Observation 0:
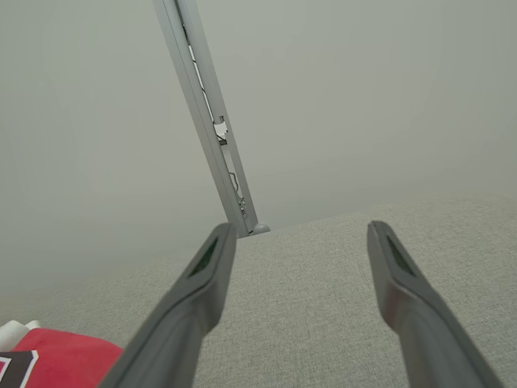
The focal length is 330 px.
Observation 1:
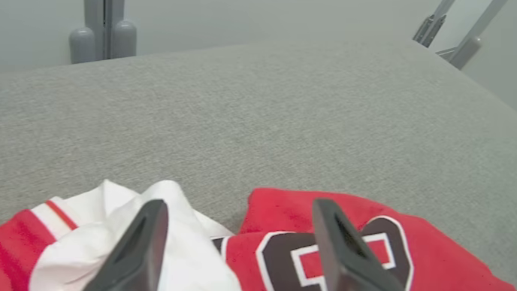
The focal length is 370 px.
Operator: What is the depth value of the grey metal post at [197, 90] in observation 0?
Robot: 635 millimeters
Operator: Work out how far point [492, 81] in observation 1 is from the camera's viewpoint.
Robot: 1025 millimeters
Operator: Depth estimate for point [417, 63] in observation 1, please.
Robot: 579 millimeters
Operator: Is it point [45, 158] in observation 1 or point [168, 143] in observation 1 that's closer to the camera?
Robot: Point [45, 158] in observation 1
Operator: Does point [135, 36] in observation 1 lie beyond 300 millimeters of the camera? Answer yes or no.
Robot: Yes
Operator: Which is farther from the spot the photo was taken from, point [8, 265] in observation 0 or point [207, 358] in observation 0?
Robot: Point [8, 265] in observation 0
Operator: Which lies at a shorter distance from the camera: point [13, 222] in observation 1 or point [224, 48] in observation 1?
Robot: Point [13, 222] in observation 1
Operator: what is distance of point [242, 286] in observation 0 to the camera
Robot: 349 millimeters
